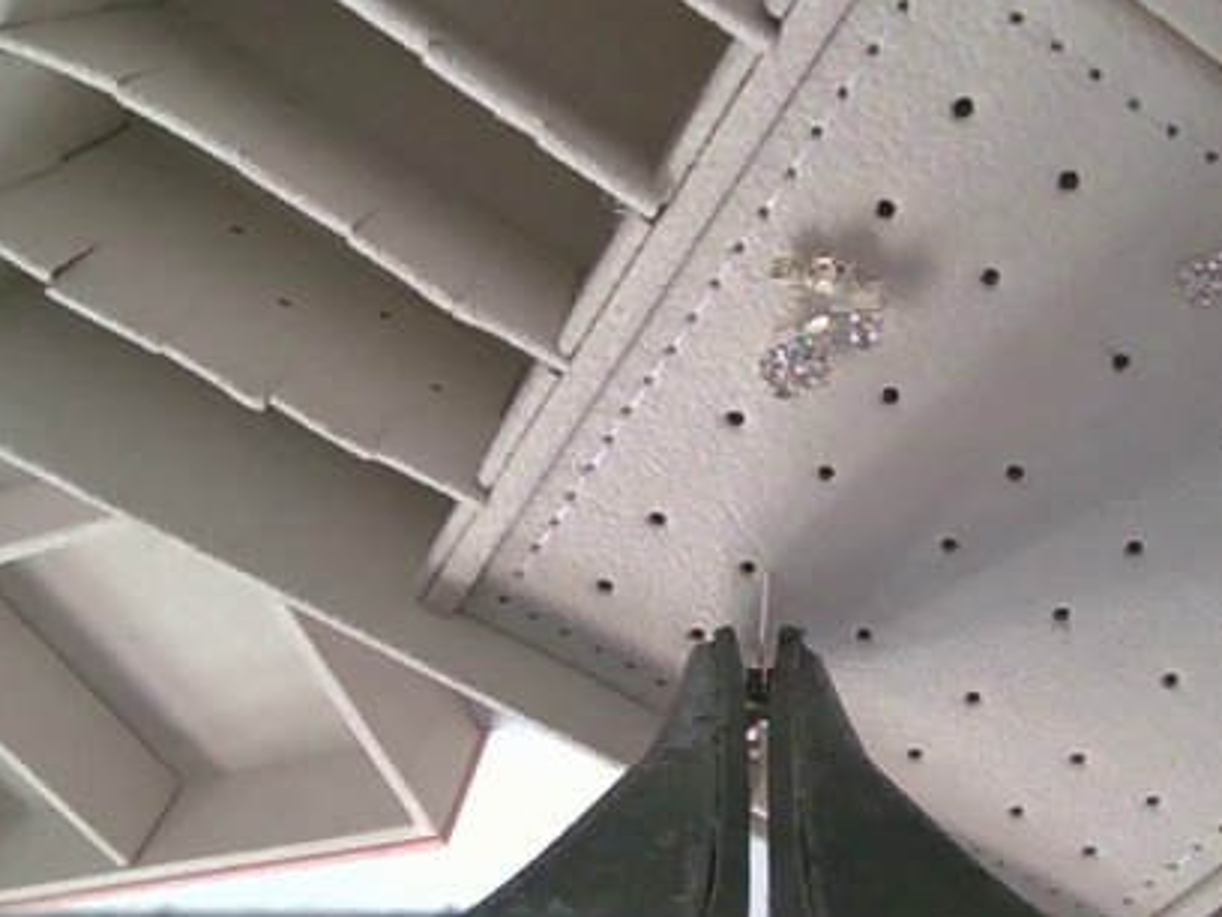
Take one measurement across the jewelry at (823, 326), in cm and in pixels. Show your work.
Actual span: about 1.3 cm
Endpoints: (816, 383), (832, 255)
Apparent span = sqrt((832 - 816)^2 + (383 - 255)^2) = 129 px
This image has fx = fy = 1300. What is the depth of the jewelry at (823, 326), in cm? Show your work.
Depth = focal length * actual span / apparent span = 1300 * 1.3 / 129 = 13.1 cm
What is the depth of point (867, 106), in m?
0.12
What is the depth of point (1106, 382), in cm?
13.1
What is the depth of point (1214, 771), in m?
0.16
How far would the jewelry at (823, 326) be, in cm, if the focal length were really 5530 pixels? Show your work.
Depth = focal length * actual span / apparent span = 5530 * 1.3 / 129 = 55.7 cm
